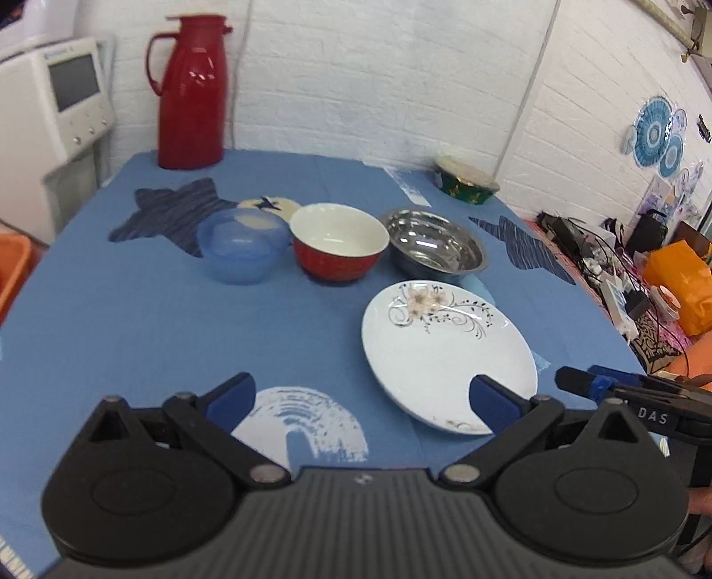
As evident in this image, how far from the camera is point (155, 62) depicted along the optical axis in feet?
1.358

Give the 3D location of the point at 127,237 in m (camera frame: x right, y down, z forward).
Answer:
(-0.304, -0.075, 0.333)

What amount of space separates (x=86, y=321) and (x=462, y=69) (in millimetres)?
817

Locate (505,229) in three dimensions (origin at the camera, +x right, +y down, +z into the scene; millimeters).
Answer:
(282, -138, 629)

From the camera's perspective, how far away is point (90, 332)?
0.227 m

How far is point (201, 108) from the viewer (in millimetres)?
461

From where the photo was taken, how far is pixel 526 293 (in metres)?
0.458

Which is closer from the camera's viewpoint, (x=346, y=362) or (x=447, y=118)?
(x=346, y=362)

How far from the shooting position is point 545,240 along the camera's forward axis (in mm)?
863

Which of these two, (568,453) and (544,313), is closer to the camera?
(568,453)

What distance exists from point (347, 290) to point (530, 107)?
2.409ft

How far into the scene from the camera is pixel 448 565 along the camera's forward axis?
0.120 ft

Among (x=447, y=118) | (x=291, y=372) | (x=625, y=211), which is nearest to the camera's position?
(x=291, y=372)

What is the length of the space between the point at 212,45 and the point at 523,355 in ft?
2.170

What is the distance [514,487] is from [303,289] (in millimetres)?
313

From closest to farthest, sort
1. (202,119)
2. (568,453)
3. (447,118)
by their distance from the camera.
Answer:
1. (568,453)
2. (202,119)
3. (447,118)

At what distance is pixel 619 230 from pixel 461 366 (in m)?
1.198

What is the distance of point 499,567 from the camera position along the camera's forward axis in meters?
0.035

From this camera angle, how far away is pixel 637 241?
1.104m

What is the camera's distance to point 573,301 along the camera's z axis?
482 mm

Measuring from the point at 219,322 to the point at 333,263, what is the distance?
0.124 m

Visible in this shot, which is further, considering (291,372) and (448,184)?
(448,184)

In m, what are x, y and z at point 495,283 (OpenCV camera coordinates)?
(0.183, -0.018, 0.453)
